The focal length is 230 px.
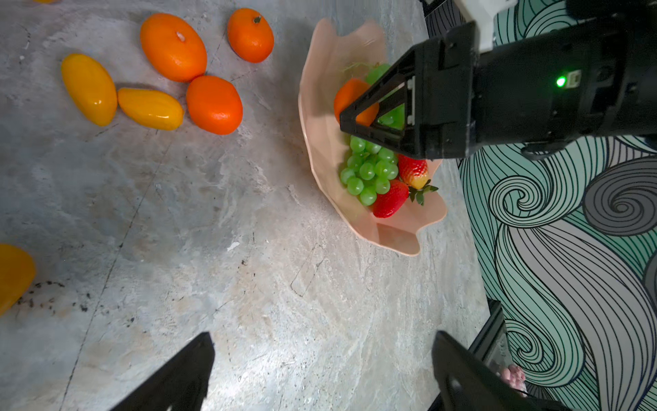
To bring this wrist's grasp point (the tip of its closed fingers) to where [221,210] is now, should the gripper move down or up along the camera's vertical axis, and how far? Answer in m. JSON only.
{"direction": "up", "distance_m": 0.050}

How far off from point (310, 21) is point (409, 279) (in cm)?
36.3

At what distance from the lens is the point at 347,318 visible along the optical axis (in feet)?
0.873

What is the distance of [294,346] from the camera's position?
221mm

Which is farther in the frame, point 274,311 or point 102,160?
point 274,311

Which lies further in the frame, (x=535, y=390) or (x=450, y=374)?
(x=535, y=390)

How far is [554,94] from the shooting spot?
117 mm

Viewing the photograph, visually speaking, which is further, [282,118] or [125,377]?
[282,118]

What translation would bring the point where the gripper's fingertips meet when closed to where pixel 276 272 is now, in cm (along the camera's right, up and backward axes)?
(-4.5, -0.5, -12.5)

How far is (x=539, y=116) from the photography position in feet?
0.402

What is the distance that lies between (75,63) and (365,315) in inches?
12.68

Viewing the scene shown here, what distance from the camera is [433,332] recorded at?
37.0cm

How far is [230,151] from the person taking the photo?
0.689 ft

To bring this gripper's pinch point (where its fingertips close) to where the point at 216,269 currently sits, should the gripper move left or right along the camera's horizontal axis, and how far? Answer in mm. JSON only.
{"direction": "left", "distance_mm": 88}

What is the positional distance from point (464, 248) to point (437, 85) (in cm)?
44.7

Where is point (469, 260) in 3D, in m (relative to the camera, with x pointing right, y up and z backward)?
(0.315, -0.101, -0.496)

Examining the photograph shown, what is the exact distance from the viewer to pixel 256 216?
21.6cm

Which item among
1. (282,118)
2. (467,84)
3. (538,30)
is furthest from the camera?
(538,30)

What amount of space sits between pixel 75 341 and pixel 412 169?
0.995 ft

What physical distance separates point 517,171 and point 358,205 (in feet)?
1.527

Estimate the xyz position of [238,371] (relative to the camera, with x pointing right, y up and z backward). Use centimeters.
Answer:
(-6.9, -12.3, -18.8)

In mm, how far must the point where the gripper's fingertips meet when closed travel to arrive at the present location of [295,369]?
155

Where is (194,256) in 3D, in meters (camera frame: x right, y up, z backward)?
(-0.101, -0.034, -0.181)

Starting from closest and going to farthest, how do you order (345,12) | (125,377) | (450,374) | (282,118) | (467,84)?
(450,374) → (467,84) → (125,377) → (282,118) → (345,12)

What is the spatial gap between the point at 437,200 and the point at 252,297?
0.260m

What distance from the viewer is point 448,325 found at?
1.318 ft

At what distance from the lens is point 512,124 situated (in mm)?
131
